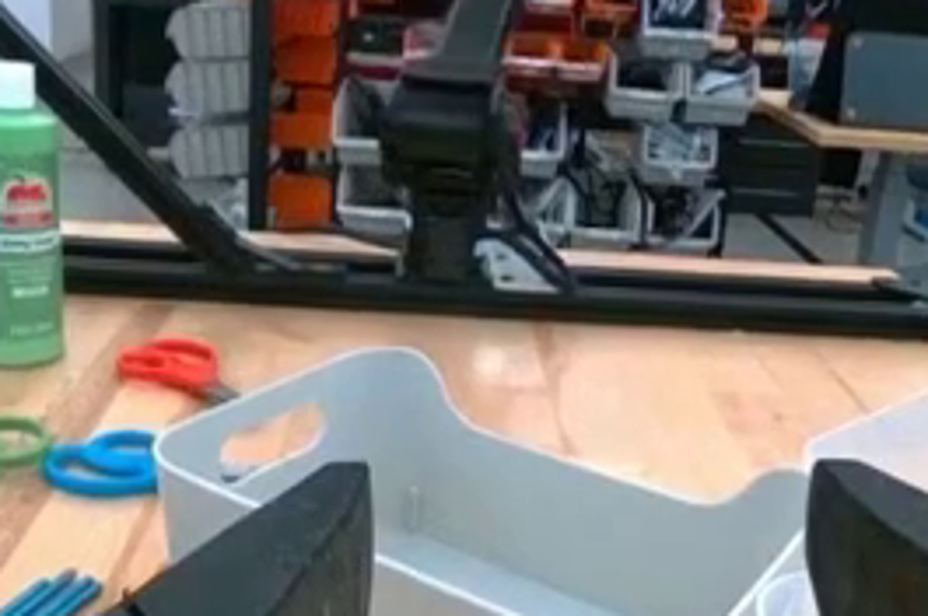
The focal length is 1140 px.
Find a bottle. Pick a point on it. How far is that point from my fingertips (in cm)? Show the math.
Where the fingertips would meet: at (588, 505), depth ~ 10.9 cm
Bottle: at (8, 131), depth ~ 58.7 cm
Ahead = object depth - fingertip depth = 58.7 - 10.9 = 47.8 cm
Right of the fingertips ~ -25.3 cm
Down from the fingertips ~ -11.2 cm
Straight-line distance = sqrt(ahead**2 + right**2 + down**2) = sqrt(47.8**2 + (-25.3)**2 + (-11.2)**2) = 55.2 cm
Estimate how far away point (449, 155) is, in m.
0.730
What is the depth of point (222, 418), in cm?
38.8
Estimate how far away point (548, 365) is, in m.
0.679
